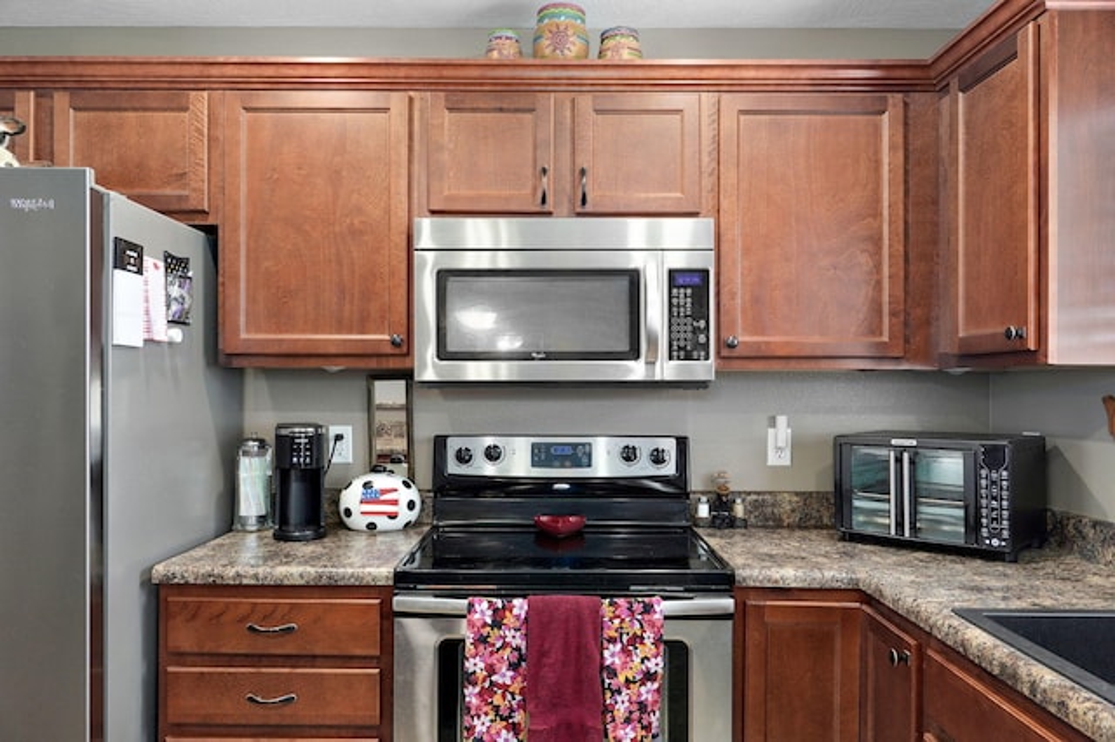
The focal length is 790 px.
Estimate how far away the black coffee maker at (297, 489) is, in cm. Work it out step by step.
Edge pixels: (301, 423), (301, 541)
Physical size ≈ 33.2 cm
Size in pixels = 541 − 423 = 118 px
Distance = focal length × physical size / size in pixels = 790 × 33.2 / 118 = 222.3 cm
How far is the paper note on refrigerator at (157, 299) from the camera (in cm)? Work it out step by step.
Edge pixels: (155, 258), (156, 341)
Physical size ≈ 20.1 cm
Size in pixels = √((156 − 155)² + (341 − 258)²) = 83 px
Distance = focal length × physical size / size in pixels = 790 × 20.1 / 83 = 191.3 cm
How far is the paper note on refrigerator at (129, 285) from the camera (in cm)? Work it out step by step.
Edge pixels: (128, 240), (127, 347)
Physical size ≈ 24.4 cm
Size in pixels = √((128 − 127)² + (347 − 240)²) = 107 px
Distance = focal length × physical size / size in pixels = 790 × 24.4 / 107 = 180.1 cm
